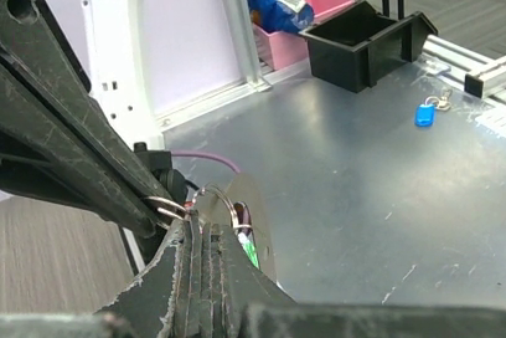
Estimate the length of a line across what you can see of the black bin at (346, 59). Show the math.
Physical size ≈ 17.8 cm
Edges: (313, 72), (421, 13)
Size in the image = √((421 − 313)² + (72 − 13)²) = 123 px
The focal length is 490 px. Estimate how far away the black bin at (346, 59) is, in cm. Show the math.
Depth = focal length × physical size / size in the image = 490 × 17.8 / 123 = 70.9 cm
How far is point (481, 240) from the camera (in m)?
0.480
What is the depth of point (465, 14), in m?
2.597
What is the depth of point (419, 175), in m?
0.571
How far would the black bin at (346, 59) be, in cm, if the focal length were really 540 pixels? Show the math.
Depth = focal length × physical size / size in the image = 540 × 17.8 / 123 = 78.1 cm
